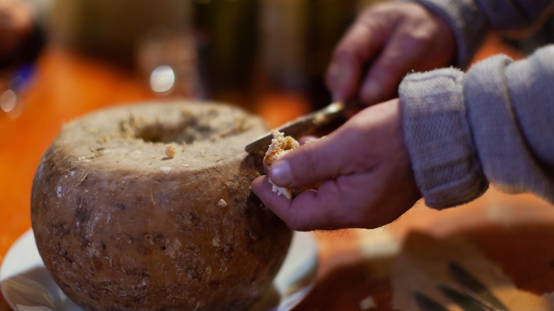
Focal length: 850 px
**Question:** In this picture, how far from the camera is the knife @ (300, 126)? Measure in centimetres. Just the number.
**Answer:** 70.4

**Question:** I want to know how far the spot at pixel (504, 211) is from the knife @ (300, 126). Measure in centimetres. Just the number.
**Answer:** 25.7

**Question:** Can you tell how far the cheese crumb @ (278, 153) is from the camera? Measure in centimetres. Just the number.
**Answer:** 62.3

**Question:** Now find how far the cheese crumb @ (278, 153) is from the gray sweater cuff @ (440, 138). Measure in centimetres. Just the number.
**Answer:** 11.9

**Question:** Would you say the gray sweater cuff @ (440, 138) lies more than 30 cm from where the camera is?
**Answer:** Yes

